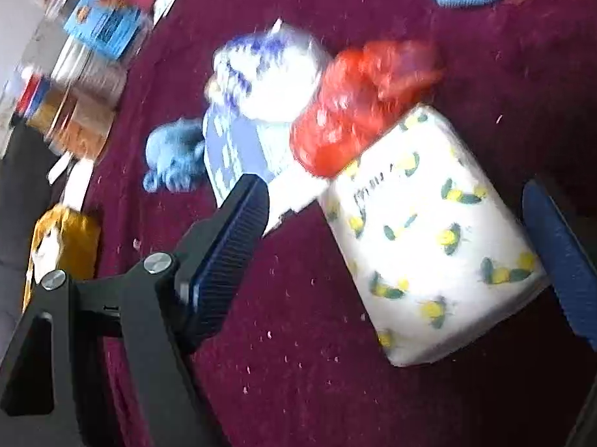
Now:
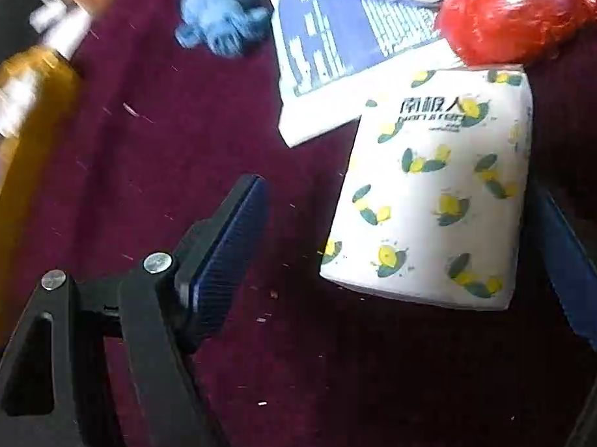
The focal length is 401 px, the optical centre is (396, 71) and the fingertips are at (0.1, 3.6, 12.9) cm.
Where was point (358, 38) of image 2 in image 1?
[255, 162]
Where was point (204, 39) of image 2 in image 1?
[162, 182]
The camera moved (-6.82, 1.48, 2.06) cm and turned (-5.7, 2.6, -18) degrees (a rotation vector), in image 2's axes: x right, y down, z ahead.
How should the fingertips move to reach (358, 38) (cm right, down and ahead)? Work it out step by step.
Match in image 1: (255, 162)
Lens distortion: too large to triangulate
Depth by eye ≈ 16.1 cm
Right of the camera = (x − centre x) × depth ÷ focal length = (358 − 396) × 16.1 ÷ 401 = -1.5 cm
Down from the camera = (y − centre y) × depth ÷ focal length = (38 − 71) × 16.1 ÷ 401 = -1.3 cm
Offset = (right, down, depth) − fingertips = (-1.5, -1.3, 16.1) − (0.1, 3.6, 12.9) = (-1.6, -4.9, 3.2) cm
Would closing now pinch that exact spot? no
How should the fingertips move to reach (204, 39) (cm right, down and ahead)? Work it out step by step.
Match in image 1: (162, 182)
Lens distortion: too large to triangulate
Depth by eye ≈ 19.8 cm
Right of the camera ≈ -10.3 cm
Down from the camera ≈ -1.7 cm
Offset = (right, down, depth) − fingertips = (-10.3, -1.7, 19.8) − (0.1, 3.6, 12.9) = (-10.4, -5.3, 6.9) cm
Would closing now pinch that exact spot? no
